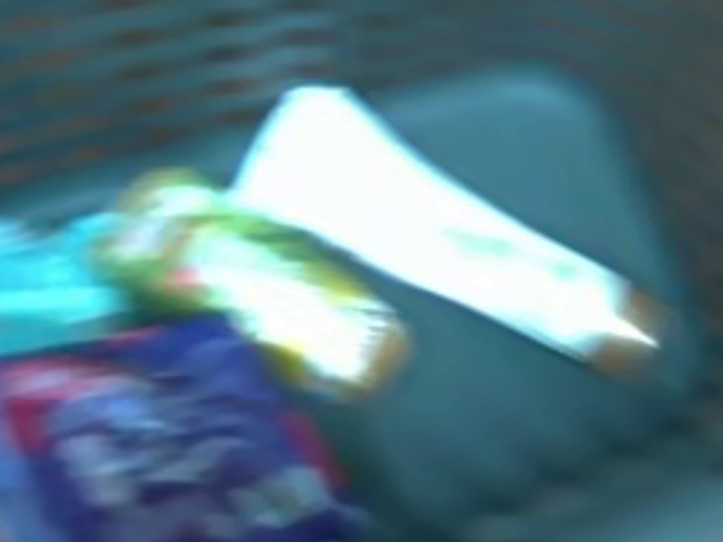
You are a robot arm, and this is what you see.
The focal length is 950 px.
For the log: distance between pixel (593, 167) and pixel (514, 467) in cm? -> ~17.7 cm
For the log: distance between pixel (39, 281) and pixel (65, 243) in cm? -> ~3.3 cm
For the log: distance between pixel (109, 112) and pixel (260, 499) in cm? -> ~19.4 cm
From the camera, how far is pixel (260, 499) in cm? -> ~38.9 cm
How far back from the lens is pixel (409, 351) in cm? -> ~48.9 cm
